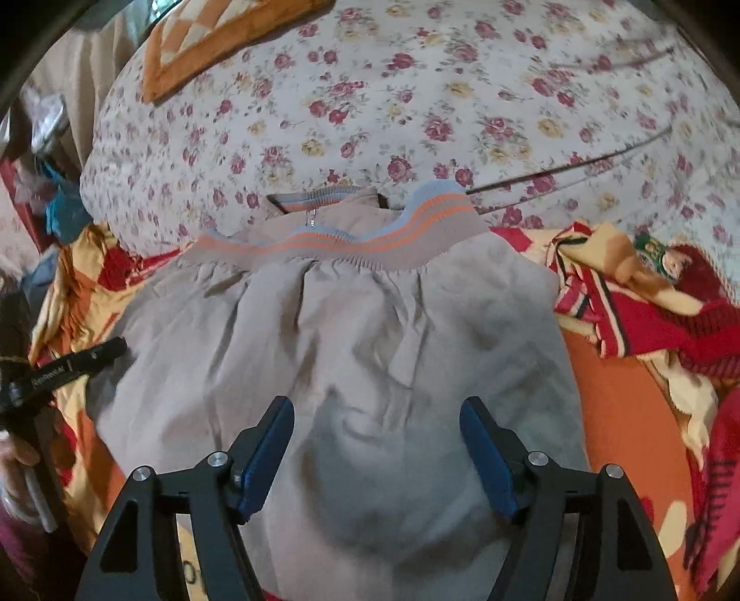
Prompt: Compare the depth of the point at column 303, row 426 and the point at column 364, row 195. Which is farther?
Response: the point at column 364, row 195

Prompt: Quick one: depth of the point at column 322, row 459?
Response: ~11.7 centimeters

Prompt: Find the distance between the point at column 463, row 360 and the camera.
Response: ~13.9 centimeters

Prompt: Using depth, how far is the point at column 364, row 195 from the point at column 322, row 459?
Response: ~23.6 centimeters

